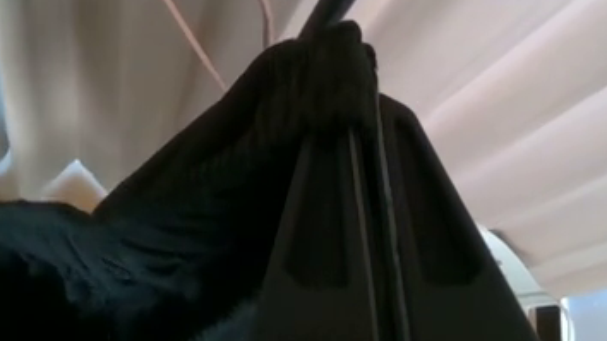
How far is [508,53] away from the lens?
629 millimetres

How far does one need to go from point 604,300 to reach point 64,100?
4.271 feet

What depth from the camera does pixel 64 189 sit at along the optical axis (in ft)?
4.133

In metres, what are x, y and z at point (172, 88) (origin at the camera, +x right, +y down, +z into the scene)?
(-0.218, -0.138, 0.926)

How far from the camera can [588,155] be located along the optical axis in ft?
2.761

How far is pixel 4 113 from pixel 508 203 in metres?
0.936

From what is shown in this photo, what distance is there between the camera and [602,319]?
1.353 meters

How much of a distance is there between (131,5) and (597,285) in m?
1.241

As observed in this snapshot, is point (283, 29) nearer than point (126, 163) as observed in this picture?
Yes

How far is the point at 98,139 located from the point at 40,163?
0.676 feet

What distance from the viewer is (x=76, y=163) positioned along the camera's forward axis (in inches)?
50.17

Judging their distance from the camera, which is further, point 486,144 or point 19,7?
point 486,144

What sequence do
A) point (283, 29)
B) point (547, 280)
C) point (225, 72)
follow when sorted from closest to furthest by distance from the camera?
1. point (283, 29)
2. point (225, 72)
3. point (547, 280)

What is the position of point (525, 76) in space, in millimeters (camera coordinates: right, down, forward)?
(293, -125, 717)

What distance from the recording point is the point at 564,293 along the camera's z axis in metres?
1.454

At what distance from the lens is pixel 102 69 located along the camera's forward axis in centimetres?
84.4

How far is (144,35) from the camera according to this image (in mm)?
742

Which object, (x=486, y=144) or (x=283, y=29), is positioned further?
(x=486, y=144)

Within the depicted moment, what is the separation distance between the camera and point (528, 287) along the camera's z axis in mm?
1209

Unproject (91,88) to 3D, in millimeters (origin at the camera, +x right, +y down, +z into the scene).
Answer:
(-348, -136, 914)

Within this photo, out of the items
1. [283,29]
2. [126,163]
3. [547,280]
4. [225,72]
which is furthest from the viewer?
[547,280]

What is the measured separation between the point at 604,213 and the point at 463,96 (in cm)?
46.4

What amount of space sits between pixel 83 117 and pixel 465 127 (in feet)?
2.267
